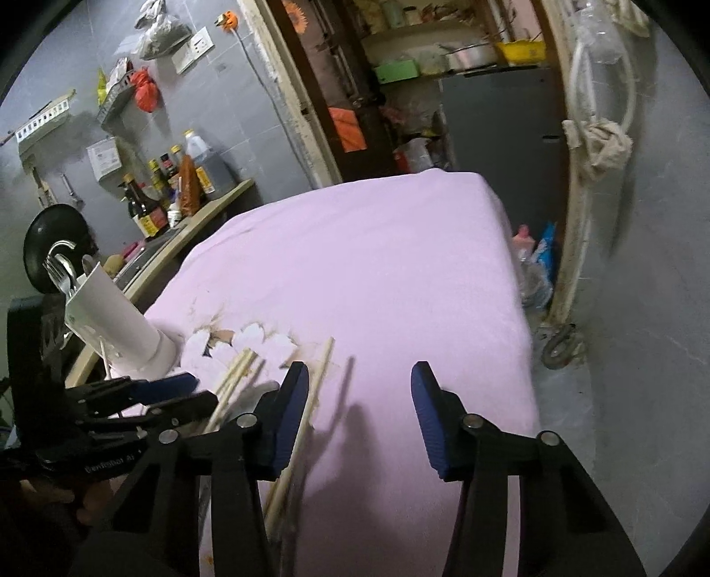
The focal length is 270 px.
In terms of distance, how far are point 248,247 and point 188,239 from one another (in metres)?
0.372

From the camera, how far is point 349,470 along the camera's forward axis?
0.121 m

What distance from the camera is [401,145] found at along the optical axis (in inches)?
57.93

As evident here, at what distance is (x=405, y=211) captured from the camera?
28.4 centimetres

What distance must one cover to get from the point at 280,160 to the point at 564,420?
3.891 ft

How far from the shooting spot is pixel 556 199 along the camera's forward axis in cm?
83.6

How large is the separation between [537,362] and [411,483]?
0.938 m

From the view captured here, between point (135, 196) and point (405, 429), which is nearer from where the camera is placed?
point (405, 429)

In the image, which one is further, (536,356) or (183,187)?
(536,356)

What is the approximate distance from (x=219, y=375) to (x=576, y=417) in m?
0.966

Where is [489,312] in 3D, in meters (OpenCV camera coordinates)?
(0.088, 0.008, 0.166)

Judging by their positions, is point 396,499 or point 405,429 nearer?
point 396,499

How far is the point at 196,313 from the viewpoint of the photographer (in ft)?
0.909

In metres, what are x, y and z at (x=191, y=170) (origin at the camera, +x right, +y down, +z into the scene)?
(-0.504, -0.394, 0.653)

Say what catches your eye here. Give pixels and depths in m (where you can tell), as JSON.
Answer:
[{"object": "floor", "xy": [563, 403], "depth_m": 0.655}, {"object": "chopstick", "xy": [306, 408]}]

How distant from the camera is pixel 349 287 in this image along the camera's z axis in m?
0.225

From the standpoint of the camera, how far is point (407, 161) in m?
1.410

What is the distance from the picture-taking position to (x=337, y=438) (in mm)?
137
